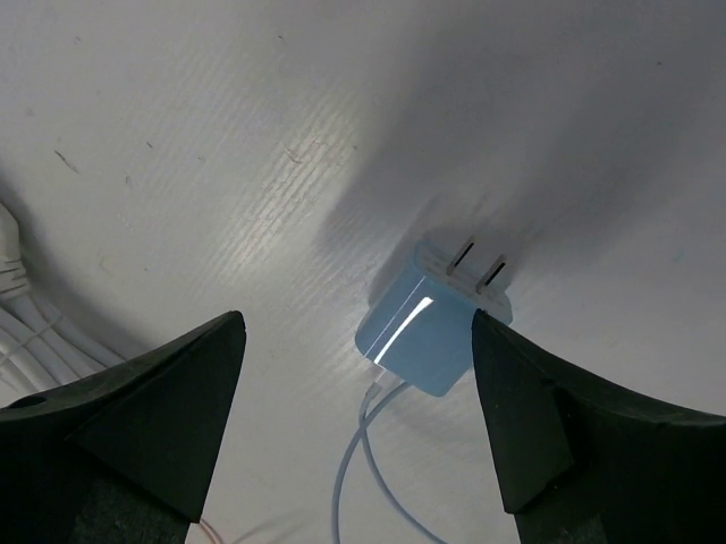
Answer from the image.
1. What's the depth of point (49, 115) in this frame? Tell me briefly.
178 millimetres or so.
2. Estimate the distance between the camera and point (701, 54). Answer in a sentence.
It's 127 millimetres away.
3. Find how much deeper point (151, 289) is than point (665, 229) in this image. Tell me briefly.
Looks like 57 millimetres.
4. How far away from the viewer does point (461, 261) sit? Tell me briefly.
Maybe 170 millimetres.
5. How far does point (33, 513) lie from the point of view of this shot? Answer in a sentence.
It's 63 millimetres away.
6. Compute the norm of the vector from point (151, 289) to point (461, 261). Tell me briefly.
Straight line: 143 millimetres.
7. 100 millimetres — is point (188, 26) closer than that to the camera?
no
